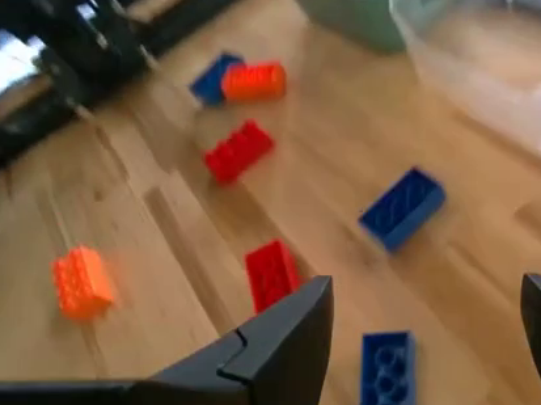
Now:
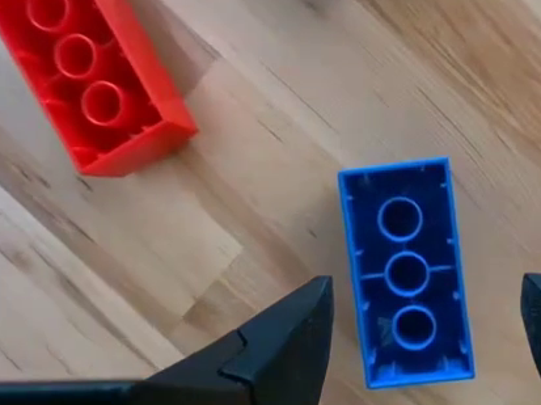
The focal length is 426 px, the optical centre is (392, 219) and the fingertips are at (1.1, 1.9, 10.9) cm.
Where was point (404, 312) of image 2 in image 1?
out of view
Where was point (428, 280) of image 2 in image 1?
[394, 389]
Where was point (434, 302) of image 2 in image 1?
[395, 401]
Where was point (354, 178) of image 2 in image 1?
[368, 338]
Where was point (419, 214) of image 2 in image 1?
[393, 353]
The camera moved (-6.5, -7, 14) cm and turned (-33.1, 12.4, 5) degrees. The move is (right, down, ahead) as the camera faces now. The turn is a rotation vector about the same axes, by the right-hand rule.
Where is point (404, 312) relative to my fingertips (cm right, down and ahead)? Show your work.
Same point in image 1: out of view, so can't triangulate
Depth by eye ~ 12.4 cm
Right of the camera = (x - centre x) * depth / focal length = (404 - 392) * 12.4 / 426 = 0.3 cm
Down from the camera = (y - centre y) * depth / focal length = (312 - 219) * 12.4 / 426 = 2.7 cm
Offset = (right, down, depth) - fingertips = (0.3, 2.7, 12.4) - (1.1, 1.9, 10.9) = (-0.8, 0.8, 1.5) cm
Between the fingers? maybe
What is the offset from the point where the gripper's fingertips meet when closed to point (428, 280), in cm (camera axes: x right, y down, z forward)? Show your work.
Same point in image 1: (394, 389)
Lens distortion: small
Without the rotation = (394, 389) rotated by (33.1, -12.4, -5) degrees = (304, 137)
Shift in y = 137 - 280 = -143 px
Pixels from centre = 137 - 219 = -82 px
Depth = (focal length * move down - pixels from centre * move ahead) / shift = (426 * (-7) - (-82) * 14) / (-143) = (-2982 - (-1148)) / (-143) = -1834 / (-143) = 12.8 cm
Right of the camera = (x - centre x) * depth / focal length = (428 - 392) * 12.8 / 426 = 1.1 cm
Down from the camera = (y - centre y) * depth / focal length = (280 - 219) * 12.8 / 426 = 1.8 cm
Offset = (right, down, depth) - fingertips = (1.1, 1.8, 12.8) - (1.1, 1.9, 10.9) = (0.0, -0.1, 1.9) cm
Between the fingers? no
